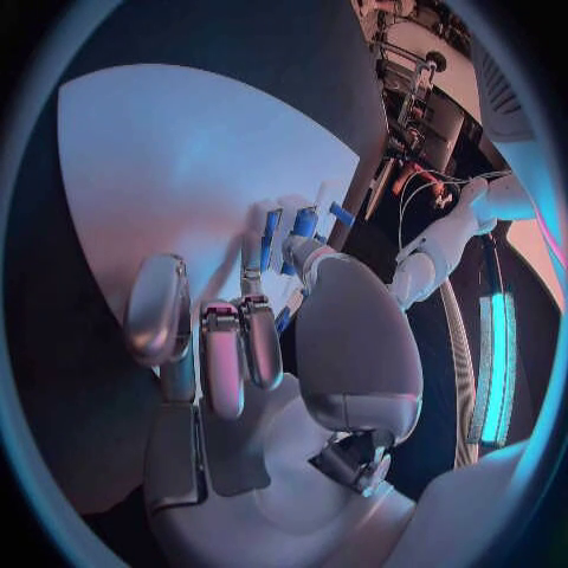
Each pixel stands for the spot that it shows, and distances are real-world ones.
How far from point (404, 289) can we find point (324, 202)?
222 millimetres

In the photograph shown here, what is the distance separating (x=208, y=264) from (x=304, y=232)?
0.294ft

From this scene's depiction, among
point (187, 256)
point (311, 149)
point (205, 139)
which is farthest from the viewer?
point (311, 149)

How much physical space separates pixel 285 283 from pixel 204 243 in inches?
7.19

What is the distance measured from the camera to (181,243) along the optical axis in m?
0.09

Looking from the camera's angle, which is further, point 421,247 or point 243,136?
point 421,247

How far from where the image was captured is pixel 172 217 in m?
0.07

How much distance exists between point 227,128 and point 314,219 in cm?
10.5

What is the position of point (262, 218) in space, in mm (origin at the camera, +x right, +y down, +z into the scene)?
(-14, -41, 124)

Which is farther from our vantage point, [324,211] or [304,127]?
[324,211]

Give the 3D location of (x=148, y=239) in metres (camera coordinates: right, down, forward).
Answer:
(-0.069, -0.018, 0.066)

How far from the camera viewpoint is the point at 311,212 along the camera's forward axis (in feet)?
0.50

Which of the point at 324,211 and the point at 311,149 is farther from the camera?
the point at 324,211

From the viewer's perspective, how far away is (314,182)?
0.570 ft

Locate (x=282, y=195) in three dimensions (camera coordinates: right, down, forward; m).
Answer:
(0.002, -0.065, 0.141)

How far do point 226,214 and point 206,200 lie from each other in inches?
0.76

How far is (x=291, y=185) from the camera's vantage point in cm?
14.4

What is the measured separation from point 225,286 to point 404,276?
0.34 meters

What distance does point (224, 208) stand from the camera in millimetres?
99

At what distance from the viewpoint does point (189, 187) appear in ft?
0.24

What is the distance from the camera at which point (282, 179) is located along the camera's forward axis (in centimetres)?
12.9

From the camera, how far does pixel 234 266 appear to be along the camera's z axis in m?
0.14

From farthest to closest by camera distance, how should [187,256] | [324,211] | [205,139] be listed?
[324,211], [187,256], [205,139]
